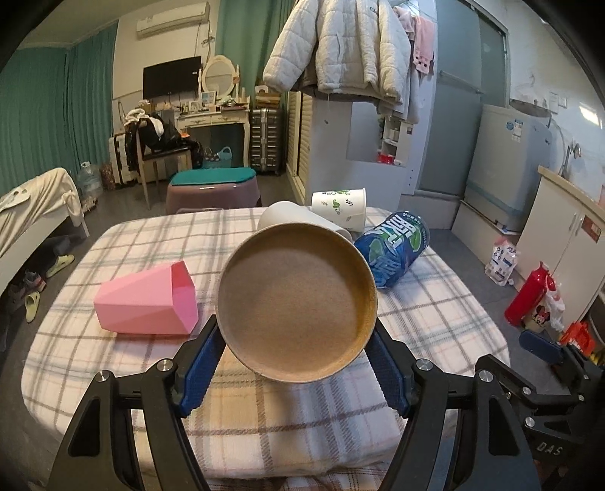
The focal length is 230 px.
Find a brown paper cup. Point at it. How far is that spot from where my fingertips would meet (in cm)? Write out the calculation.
Where the fingertips would meet: at (293, 319), depth ≈ 13.1 cm
Brown paper cup: at (297, 302), depth ≈ 11.0 cm
Ahead = object depth - fingertip depth = 11.0 - 13.1 = -2.1 cm
Right of the fingertips ≈ 0.2 cm
Down from the fingertips ≈ -1.4 cm
Straight-line distance = sqrt(ahead^2 + right^2 + down^2) = sqrt((-2.1)^2 + 0.2^2 + (-1.4)^2) = 2.5 cm
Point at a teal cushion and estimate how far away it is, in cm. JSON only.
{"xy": [234, 174], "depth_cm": 75.7}
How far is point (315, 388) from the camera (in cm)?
16.3
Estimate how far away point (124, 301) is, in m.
0.158
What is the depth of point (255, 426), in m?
0.134
